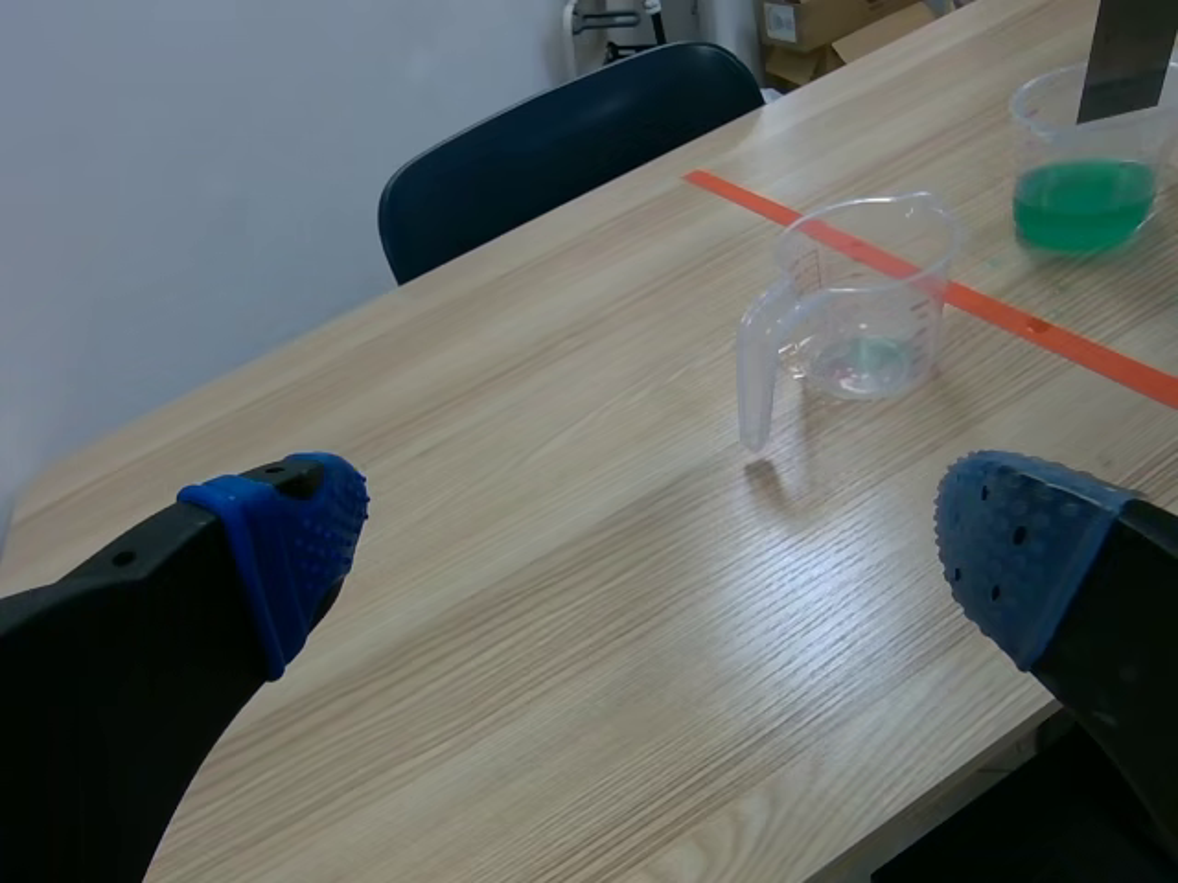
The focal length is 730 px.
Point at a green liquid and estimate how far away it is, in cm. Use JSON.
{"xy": [1074, 206], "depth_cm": 43.3}
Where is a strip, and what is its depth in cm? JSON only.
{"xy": [1081, 350], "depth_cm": 39.4}
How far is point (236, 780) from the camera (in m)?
0.349
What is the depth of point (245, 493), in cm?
8.5
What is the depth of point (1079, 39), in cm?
66.2
